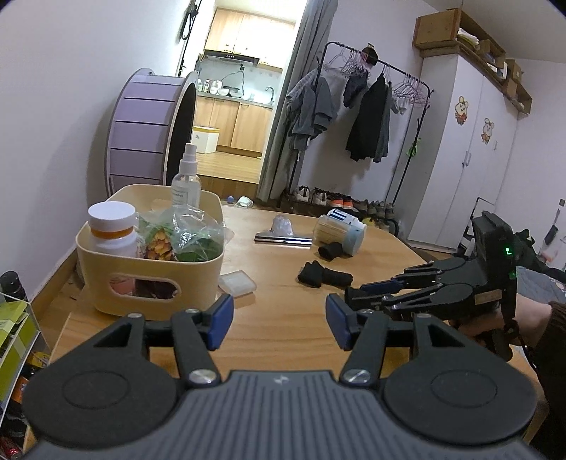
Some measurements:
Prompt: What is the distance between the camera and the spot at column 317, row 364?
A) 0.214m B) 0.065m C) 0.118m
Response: A

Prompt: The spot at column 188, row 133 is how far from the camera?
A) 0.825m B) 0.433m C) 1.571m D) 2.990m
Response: C

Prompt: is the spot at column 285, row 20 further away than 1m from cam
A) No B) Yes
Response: B

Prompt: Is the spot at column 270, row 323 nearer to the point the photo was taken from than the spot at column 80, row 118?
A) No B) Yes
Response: B

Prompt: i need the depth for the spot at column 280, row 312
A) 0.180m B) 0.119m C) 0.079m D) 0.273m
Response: D

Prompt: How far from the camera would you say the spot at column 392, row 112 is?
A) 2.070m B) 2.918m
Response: A

